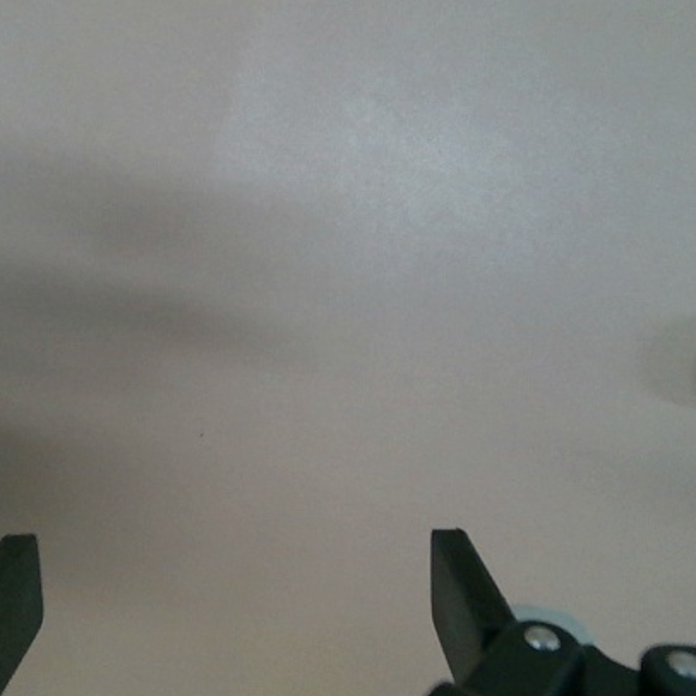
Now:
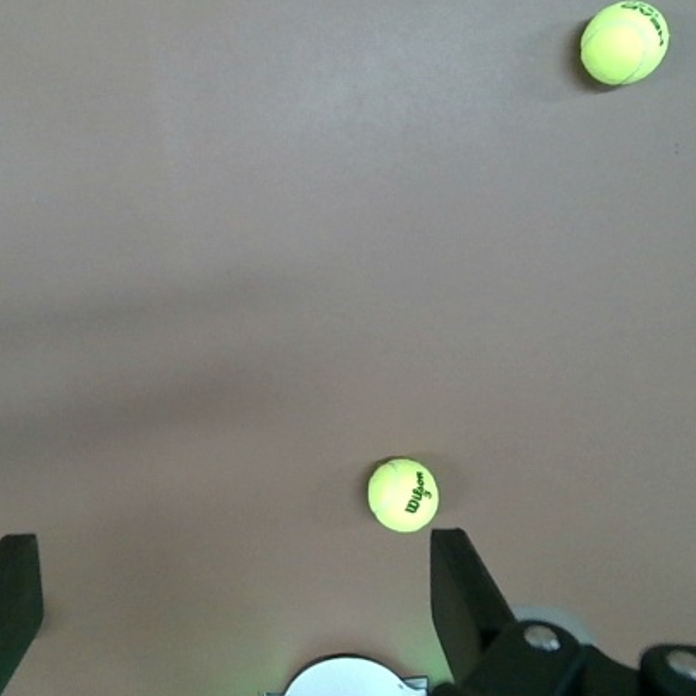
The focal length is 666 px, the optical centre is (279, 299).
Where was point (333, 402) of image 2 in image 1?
[261, 636]
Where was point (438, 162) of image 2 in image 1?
[511, 416]
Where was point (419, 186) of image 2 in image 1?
[477, 434]
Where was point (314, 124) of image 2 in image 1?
[386, 310]
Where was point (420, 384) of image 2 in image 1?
[373, 657]
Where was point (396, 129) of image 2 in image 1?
[481, 359]
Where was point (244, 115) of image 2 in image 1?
[305, 263]
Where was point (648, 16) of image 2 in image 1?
out of view
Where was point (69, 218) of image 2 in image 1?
[26, 290]
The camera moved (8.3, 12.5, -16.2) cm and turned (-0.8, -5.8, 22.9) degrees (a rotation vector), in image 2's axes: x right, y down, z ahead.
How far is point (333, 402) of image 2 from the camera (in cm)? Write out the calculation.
Match in image 1: (261, 636)
Lens distortion: small
Without the rotation = (261, 636) rotated by (0.8, 5.8, -22.9) degrees = (458, 596)
Shift in y = 596 - 402 = 194 px
Pixels from centre = 596 - 299 = 297 px
Depth = (focal length × move down - pixels from centre × move ahead) / shift = (666 × 12.5 - 297 × (-16.2)) / 194 = (8325 - (-4811.4)) / 194 = 13136.4 / 194 = 67.7 cm
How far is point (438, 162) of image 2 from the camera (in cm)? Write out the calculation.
Match in image 1: (511, 416)
Lens distortion: small
Without the rotation = (511, 416) rotated by (0.8, 5.8, -22.9) degrees = (615, 294)
Shift in x = 615 - 438 = 177 px
Pixels from centre = 615 - 279 = 336 px
Depth = (focal length × move right - pixels from centre × move ahead) / shift = (666 × 8.3 - 336 × (-16.2)) / 177 = (5527.8 - (-5443.2)) / 177 = 10971 / 177 = 62.0 cm
